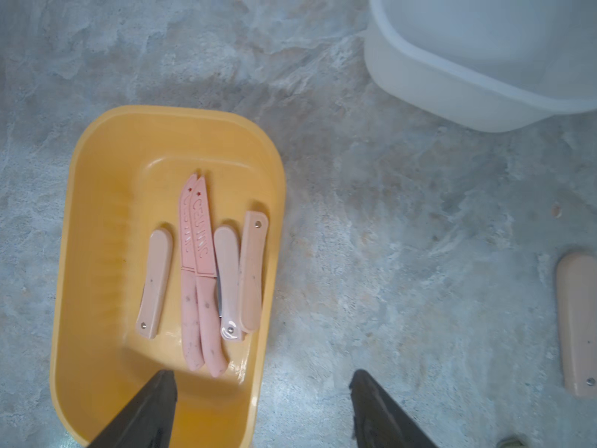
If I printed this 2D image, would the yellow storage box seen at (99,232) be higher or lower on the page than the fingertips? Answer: higher
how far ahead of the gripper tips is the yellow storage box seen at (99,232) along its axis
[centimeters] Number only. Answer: 13.6
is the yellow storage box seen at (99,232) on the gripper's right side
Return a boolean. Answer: false
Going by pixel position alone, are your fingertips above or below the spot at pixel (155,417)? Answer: above
